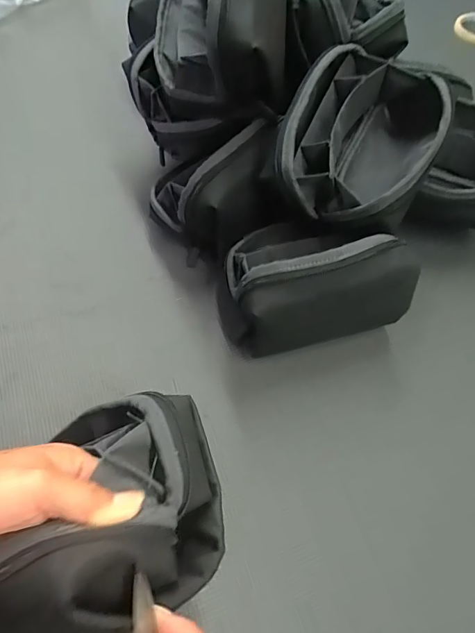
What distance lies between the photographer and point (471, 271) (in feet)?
1.74

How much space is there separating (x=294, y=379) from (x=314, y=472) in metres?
0.12

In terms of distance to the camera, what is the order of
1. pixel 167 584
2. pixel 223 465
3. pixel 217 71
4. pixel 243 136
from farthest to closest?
pixel 223 465 → pixel 243 136 → pixel 217 71 → pixel 167 584

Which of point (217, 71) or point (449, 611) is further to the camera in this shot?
point (449, 611)

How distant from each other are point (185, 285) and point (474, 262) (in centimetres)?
35.6

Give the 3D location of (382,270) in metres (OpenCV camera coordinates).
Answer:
(0.123, -0.039, 0.361)

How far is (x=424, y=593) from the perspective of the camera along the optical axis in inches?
17.96

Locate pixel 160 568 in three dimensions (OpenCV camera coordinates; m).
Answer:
(-0.040, 0.130, 0.221)

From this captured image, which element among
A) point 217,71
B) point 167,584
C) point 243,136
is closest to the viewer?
point 167,584

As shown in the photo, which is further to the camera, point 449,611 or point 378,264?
point 449,611

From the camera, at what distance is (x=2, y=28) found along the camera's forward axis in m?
0.75

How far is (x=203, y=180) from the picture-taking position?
40.9 cm

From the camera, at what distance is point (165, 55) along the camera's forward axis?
43.6 centimetres

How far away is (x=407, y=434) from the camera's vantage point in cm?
53.5

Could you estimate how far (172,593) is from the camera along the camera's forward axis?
0.23 metres

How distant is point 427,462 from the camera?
52.2 centimetres

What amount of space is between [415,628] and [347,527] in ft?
0.36

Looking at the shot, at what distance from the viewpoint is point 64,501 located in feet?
0.66

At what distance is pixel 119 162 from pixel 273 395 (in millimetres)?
431

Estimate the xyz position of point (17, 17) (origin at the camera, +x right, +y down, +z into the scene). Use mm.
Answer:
(-402, -549, 783)

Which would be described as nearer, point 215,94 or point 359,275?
point 359,275

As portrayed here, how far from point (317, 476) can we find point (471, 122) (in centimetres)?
46.0

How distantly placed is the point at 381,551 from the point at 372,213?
14.91 inches
